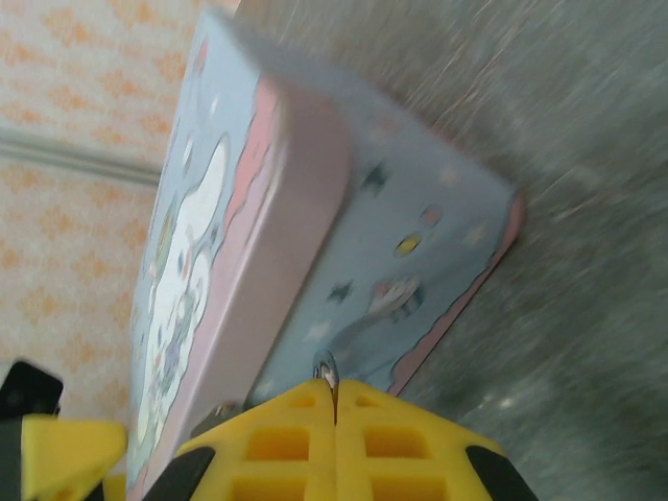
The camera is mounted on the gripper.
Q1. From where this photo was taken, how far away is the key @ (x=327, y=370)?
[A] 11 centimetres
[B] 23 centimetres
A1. A

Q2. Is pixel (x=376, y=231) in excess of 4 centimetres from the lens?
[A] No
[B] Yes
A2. B

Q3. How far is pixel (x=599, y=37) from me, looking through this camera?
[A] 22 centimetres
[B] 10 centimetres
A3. B

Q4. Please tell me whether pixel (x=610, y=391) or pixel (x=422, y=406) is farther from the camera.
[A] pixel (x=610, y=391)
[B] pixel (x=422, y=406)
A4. B

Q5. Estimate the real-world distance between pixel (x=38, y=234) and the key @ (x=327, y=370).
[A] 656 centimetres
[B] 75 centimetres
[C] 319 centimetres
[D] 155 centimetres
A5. B

